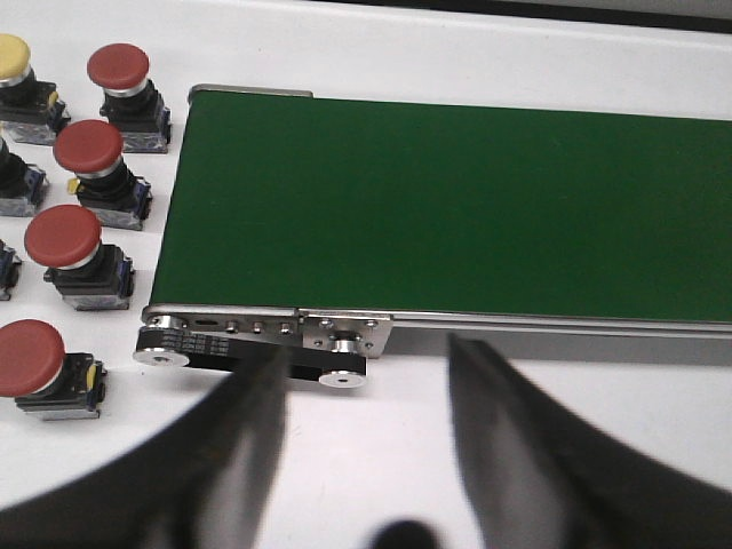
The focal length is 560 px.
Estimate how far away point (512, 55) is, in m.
0.504
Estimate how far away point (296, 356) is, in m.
0.311
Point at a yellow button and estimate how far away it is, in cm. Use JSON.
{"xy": [14, 48], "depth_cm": 36.2}
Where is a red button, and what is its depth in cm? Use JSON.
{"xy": [31, 345], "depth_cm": 28.0}
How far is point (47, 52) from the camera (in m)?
0.462
